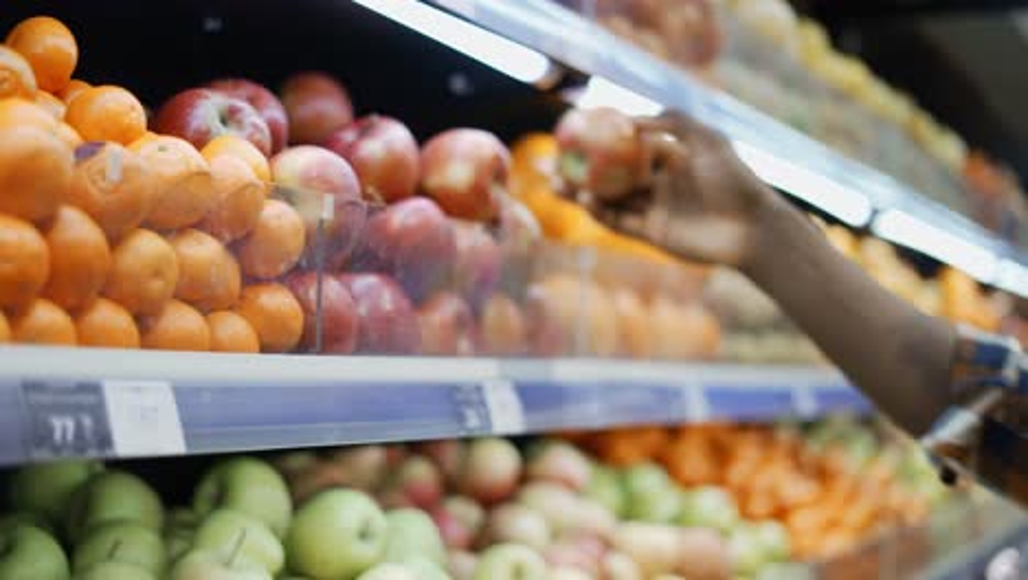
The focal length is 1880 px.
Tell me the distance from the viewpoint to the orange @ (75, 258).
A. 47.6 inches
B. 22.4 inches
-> A
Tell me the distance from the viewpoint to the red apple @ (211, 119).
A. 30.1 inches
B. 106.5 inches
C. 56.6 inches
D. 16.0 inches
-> C
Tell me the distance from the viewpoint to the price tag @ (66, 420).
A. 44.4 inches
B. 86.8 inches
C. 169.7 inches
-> A
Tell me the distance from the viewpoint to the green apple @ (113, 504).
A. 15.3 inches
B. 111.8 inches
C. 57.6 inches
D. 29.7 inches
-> C
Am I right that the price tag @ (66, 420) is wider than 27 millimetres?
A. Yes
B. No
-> A
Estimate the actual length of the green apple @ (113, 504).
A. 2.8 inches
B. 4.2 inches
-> A
